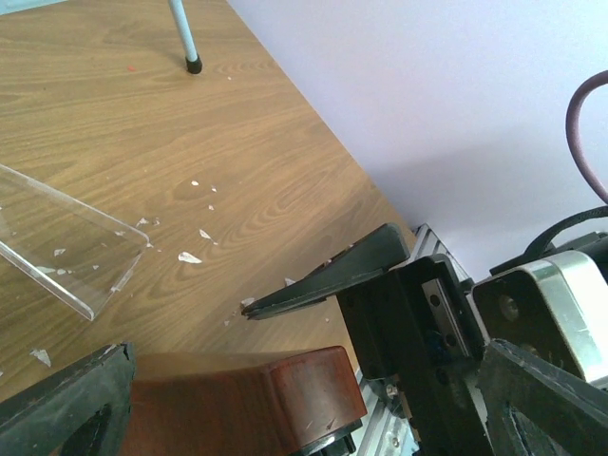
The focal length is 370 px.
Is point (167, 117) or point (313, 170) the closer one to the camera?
point (167, 117)

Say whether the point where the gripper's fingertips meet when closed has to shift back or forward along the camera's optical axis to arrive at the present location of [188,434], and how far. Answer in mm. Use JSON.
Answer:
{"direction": "forward", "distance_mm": 28}

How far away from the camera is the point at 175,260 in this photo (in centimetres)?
33.3

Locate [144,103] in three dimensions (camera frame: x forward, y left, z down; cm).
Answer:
(40.3, 17.2, -14.0)

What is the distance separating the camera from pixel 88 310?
0.253 meters

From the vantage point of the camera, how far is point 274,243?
1.405 ft

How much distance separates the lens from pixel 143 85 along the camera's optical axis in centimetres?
41.5

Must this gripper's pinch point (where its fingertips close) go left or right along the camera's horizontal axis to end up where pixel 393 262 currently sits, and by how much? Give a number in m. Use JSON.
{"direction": "right", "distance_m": 0.041}

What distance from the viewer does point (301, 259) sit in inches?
17.54

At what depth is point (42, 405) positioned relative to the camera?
64 millimetres

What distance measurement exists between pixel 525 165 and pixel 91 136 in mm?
612

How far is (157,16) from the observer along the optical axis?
1.630 feet

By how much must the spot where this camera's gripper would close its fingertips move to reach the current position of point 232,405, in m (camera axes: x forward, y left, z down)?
(0.019, 0.022, 0.019)

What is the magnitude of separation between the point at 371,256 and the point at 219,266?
22.5 centimetres

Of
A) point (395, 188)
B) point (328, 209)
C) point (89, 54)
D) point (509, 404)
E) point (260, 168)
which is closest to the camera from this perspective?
point (509, 404)

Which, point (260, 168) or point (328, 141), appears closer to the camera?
point (260, 168)

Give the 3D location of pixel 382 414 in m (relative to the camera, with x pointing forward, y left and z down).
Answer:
(0.403, -0.087, 0.199)

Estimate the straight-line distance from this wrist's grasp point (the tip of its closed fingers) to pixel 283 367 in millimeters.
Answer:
18

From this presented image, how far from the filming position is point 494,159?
61.3 centimetres

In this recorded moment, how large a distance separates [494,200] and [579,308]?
0.587 metres

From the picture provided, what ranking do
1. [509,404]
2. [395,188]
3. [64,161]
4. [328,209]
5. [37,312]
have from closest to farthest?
[509,404] → [37,312] → [64,161] → [328,209] → [395,188]

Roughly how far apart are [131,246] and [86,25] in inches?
10.70

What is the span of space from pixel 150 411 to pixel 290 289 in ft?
0.227

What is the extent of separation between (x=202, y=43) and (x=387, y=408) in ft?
1.778

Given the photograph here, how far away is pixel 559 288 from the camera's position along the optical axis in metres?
0.116

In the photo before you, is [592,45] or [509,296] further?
[592,45]

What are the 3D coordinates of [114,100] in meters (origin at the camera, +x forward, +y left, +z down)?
(0.377, 0.192, -0.134)
